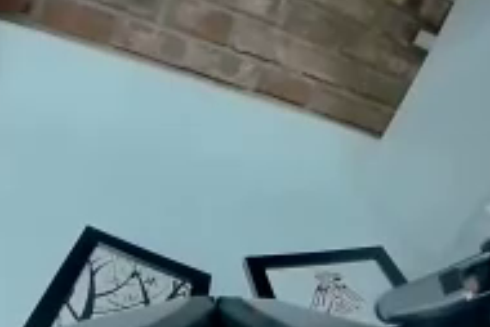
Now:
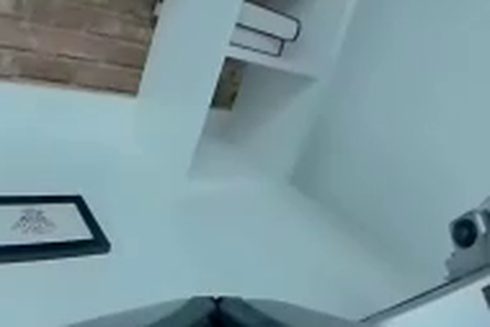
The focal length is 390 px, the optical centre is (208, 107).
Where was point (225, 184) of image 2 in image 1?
hidden
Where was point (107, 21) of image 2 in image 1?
[361, 43]
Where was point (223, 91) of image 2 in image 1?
hidden
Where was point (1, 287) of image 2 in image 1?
out of view
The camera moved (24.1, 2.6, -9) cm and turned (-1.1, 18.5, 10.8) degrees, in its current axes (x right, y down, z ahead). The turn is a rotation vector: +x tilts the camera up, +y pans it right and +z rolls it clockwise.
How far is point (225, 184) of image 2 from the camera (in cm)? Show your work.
Match in image 1: hidden, so can't triangulate
Depth ~ 74.9 cm
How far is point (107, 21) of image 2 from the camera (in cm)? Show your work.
Match in image 1: (361, 43)
Lens distortion: too large to triangulate
Depth ~ 81.6 cm
